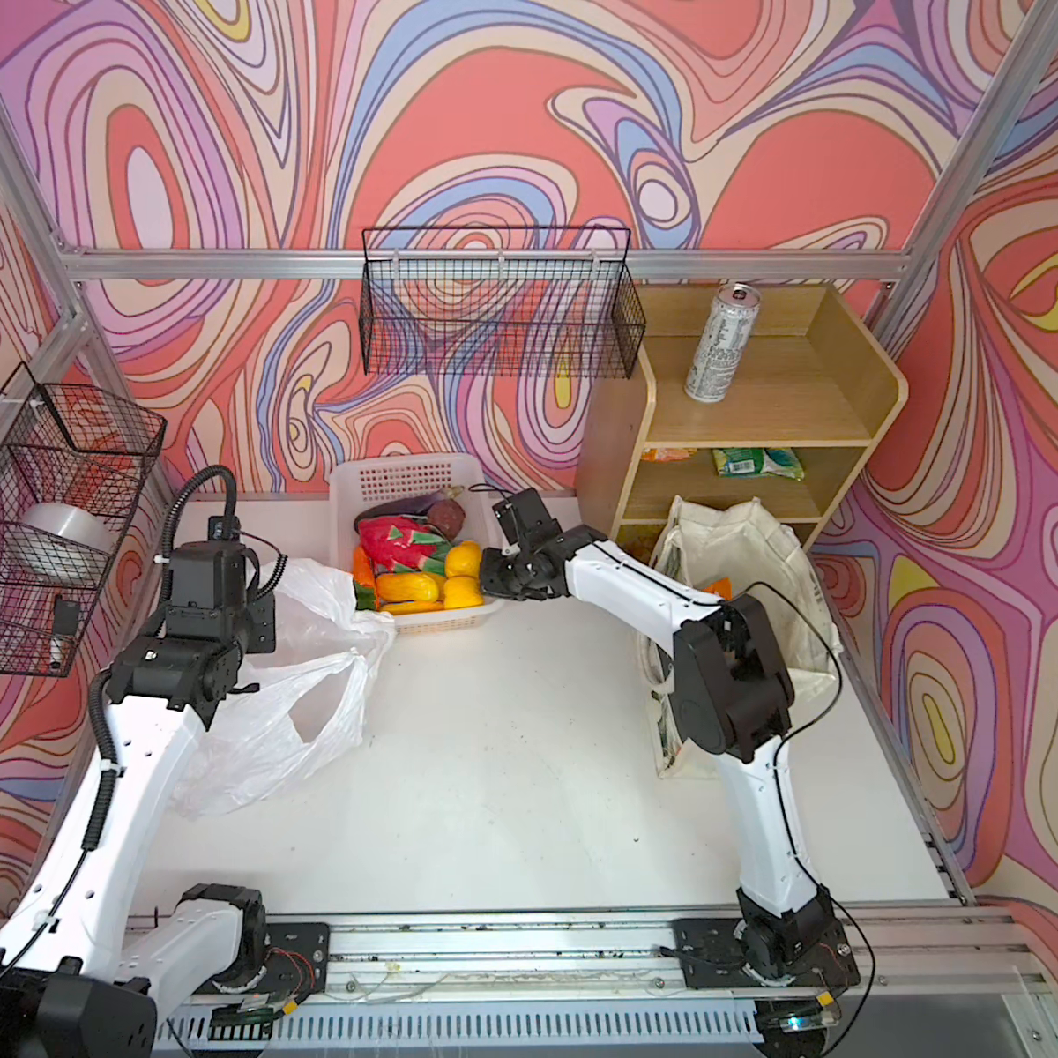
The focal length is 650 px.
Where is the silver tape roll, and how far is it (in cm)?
(74, 522), 74.9 cm
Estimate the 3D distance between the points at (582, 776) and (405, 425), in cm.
66.4
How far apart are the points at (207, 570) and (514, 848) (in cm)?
53.8
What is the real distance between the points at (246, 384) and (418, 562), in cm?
42.4
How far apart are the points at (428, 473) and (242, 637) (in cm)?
62.1
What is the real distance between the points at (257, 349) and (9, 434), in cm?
40.2
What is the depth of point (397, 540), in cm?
104.4
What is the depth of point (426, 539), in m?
1.051
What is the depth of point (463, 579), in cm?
99.7
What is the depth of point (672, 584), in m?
0.652
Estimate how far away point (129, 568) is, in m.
1.129
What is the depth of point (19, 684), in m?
0.850
